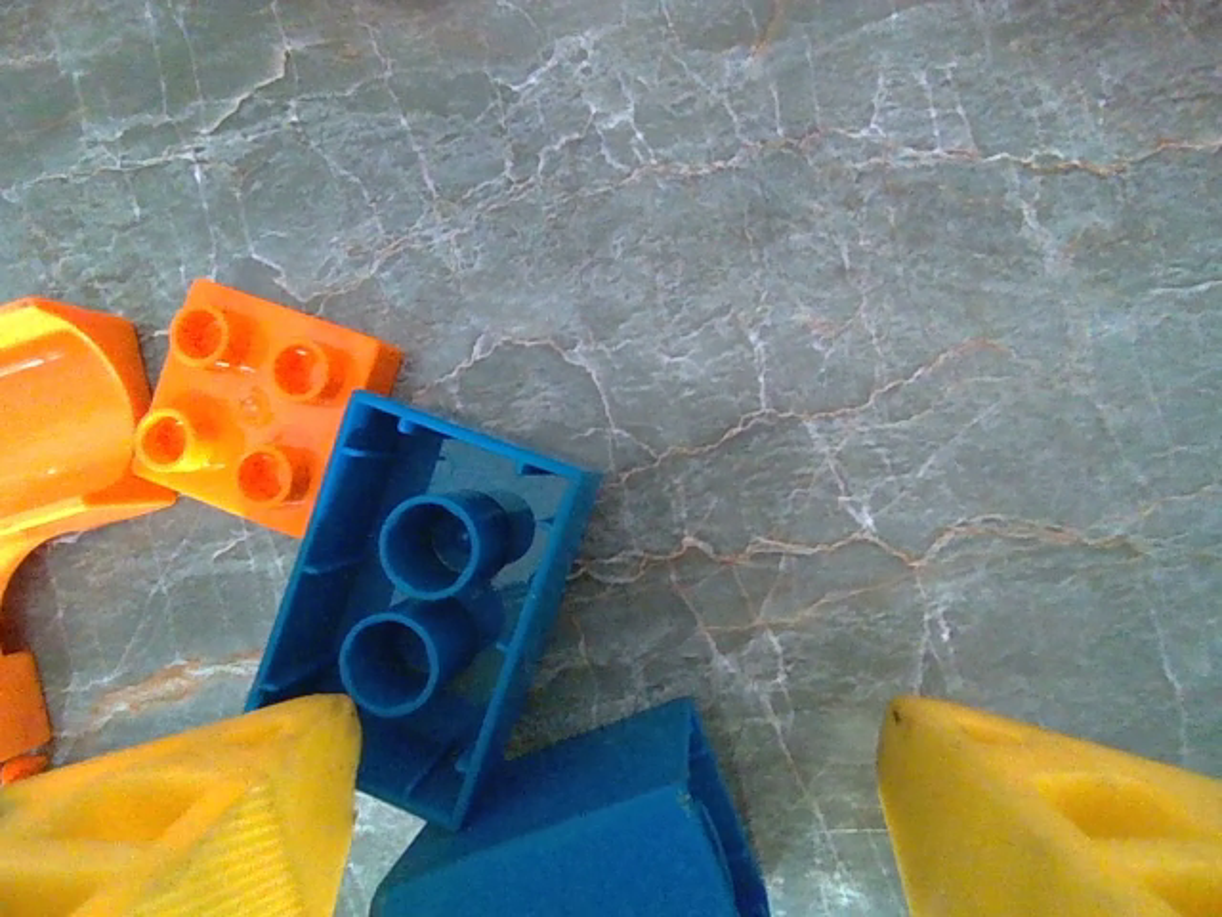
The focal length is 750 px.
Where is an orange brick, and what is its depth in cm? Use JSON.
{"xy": [239, 428], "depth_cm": 10.9}
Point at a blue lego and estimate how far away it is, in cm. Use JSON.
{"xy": [440, 549], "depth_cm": 10.5}
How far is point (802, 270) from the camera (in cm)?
11.1
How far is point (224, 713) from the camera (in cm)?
12.0
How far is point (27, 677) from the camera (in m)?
0.12
